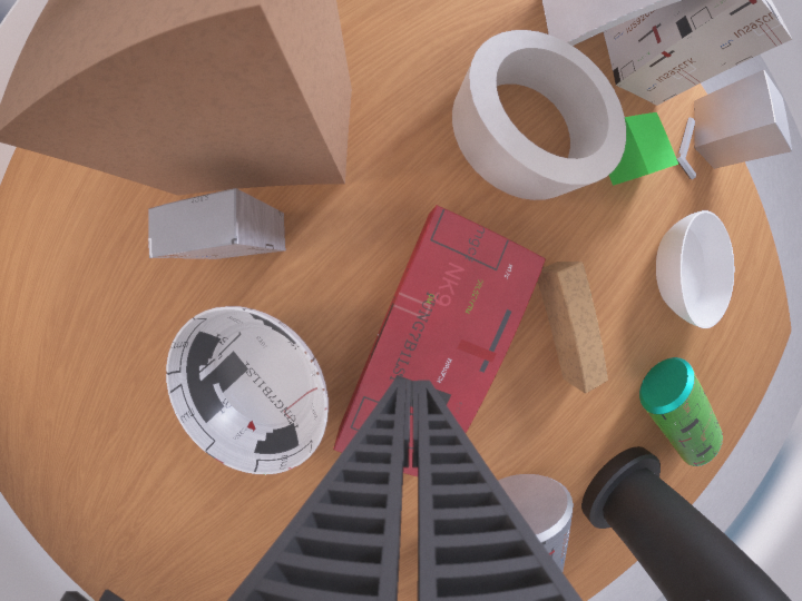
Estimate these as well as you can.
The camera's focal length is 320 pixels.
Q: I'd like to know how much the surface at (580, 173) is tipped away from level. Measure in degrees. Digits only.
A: 0
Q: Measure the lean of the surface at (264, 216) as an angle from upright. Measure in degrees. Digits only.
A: 0
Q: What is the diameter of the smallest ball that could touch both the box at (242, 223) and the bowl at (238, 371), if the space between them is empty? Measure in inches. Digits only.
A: 1.1
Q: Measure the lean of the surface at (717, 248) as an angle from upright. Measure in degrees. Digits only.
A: 15
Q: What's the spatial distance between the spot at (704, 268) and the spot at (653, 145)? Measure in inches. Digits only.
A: 5.7
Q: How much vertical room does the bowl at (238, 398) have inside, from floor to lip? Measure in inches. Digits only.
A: 1.4
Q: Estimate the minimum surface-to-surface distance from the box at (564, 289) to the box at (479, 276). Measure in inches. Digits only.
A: 0.4
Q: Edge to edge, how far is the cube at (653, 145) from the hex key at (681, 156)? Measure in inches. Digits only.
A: 2.2
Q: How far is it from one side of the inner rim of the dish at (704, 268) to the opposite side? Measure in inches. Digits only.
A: 3.6
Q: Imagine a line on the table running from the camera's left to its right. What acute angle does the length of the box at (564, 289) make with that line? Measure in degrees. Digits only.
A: 69
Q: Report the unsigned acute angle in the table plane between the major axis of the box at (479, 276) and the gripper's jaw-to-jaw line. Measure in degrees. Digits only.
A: 67
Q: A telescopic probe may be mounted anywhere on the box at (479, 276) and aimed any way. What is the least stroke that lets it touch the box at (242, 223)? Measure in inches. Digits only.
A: 2.9
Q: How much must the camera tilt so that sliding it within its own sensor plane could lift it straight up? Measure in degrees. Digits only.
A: 83
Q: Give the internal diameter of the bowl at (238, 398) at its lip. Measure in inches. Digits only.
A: 4.0
